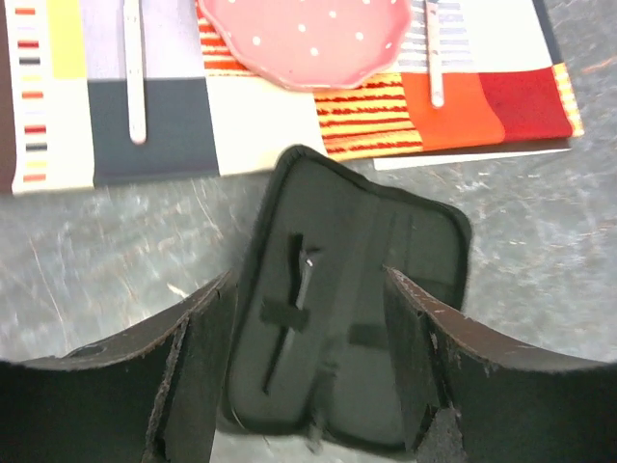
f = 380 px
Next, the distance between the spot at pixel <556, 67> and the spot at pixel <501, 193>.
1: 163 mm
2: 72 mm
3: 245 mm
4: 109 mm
1: 163 mm
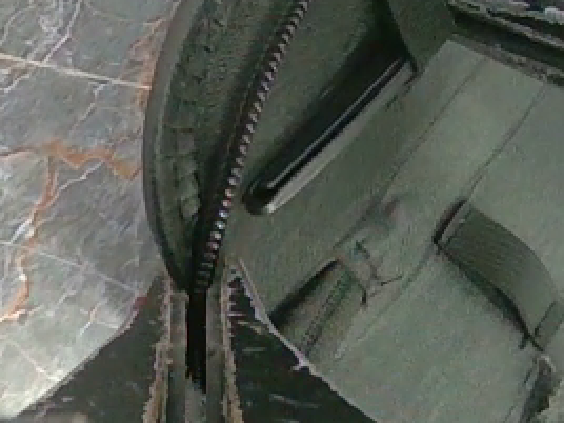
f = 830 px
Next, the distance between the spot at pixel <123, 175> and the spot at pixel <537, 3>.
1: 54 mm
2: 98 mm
2: 98 mm
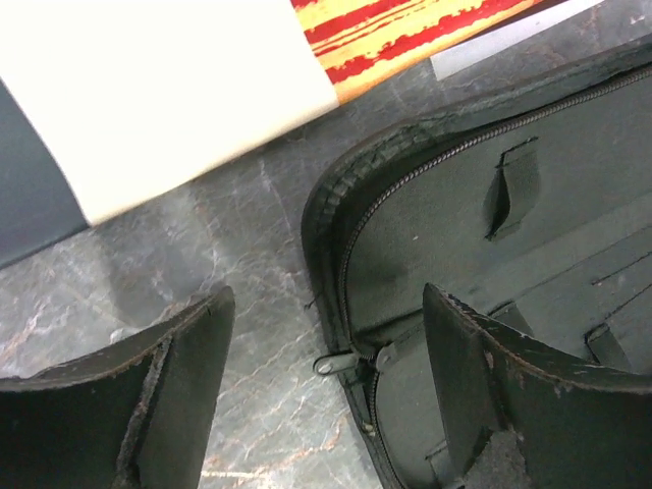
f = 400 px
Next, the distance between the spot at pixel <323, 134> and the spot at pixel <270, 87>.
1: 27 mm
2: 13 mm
1: 27 mm
